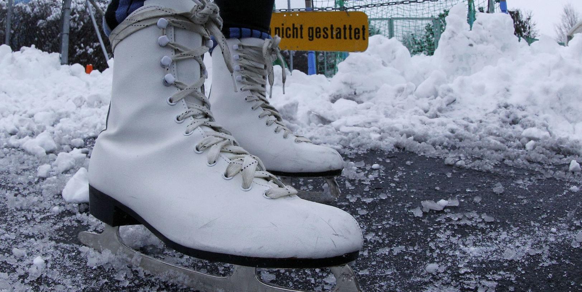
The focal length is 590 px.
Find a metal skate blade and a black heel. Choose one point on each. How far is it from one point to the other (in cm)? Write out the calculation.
Metal skate blade: at (316, 195), depth ≈ 82.3 cm
Black heel: at (108, 209), depth ≈ 63.1 cm
Difference in the image plane ≈ 23.1 cm
Depth difference = 82.3 - 63.1 = 19.2 cm
Straight-line distance = √(difference in the image plane² + depth difference²) = √(23.1² + 19.2²) = 30.0 cm
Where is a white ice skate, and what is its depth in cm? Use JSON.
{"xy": [266, 117], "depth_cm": 81.6}
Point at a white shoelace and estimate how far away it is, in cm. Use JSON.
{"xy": [258, 79], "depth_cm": 82.5}
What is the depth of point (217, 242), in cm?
55.3
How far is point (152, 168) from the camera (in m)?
0.598
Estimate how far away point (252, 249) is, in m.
0.543
